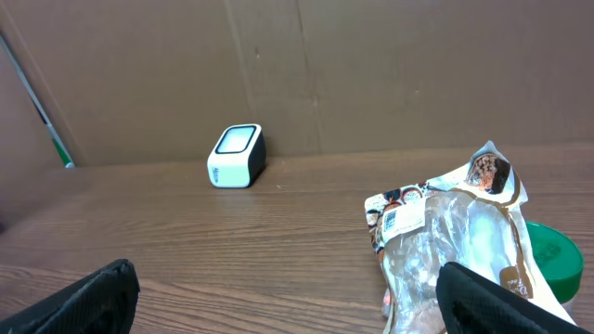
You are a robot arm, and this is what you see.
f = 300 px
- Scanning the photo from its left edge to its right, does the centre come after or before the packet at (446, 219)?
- Before
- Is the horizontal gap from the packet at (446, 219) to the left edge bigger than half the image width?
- Yes
